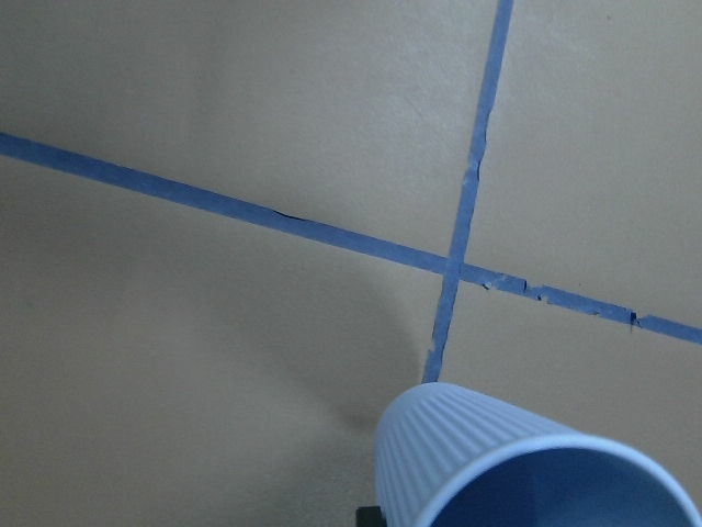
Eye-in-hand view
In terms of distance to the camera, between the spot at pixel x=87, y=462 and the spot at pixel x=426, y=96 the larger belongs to the spot at pixel x=426, y=96.
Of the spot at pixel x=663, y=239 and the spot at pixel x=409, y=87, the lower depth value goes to the spot at pixel x=409, y=87.
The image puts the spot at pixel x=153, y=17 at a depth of 246 mm.
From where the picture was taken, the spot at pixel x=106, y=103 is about 238 mm away.
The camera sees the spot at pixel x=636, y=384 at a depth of 315 mm.
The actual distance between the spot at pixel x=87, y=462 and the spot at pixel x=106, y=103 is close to 165 mm.
